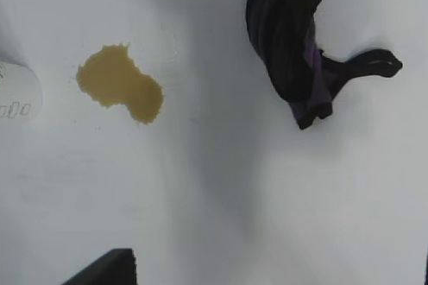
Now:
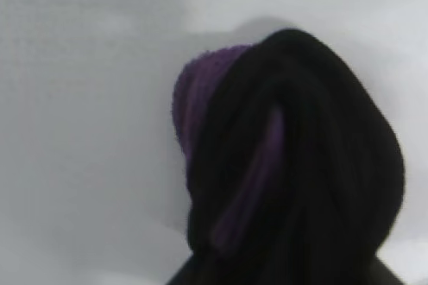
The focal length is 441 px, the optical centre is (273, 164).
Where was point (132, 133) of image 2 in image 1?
[233, 12]
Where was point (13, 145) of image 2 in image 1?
[186, 28]
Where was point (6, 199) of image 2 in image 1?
[183, 53]
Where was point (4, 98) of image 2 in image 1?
[182, 8]
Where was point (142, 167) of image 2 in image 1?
[237, 27]
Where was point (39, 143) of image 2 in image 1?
[196, 25]
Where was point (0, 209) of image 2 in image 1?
[181, 58]
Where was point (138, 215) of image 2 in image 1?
[237, 49]
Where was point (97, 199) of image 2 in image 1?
[219, 45]
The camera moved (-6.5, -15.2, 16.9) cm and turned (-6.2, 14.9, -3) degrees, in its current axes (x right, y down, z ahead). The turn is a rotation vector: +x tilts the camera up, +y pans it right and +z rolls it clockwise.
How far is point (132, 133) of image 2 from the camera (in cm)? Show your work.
Same point in image 1: (233, 12)
Lens distortion: small
Without the rotation = (233, 12) rotated by (6.2, -14.9, 3) degrees = (117, -60)
Shift in y = -60 − 133 = -193 px
Pixels from centre = -60 − 164 = -224 px
Depth = (focal length × move down − pixels from centre × move ahead) ÷ shift = (441 × (-15.2) − (-224) × 16.9) ÷ (-193) = (-6703.2 − (-3785.6)) ÷ (-193) = -2917.6 ÷ (-193) = 15.1 cm
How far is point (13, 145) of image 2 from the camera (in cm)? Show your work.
Same point in image 1: (186, 28)
Lens distortion: small
Without the rotation = (186, 28) rotated by (6.2, -14.9, 3) degrees = (60, -50)
Shift in y = -50 − 145 = -195 px
Pixels from centre = -50 − 164 = -214 px
Depth = (focal length × move down − pixels from centre × move ahead) ÷ shift = (441 × (-15.2) − (-214) × 16.9) ÷ (-195) = (-6703.2 − (-3616.6)) ÷ (-195) = -3086.6 ÷ (-195) = 15.8 cm
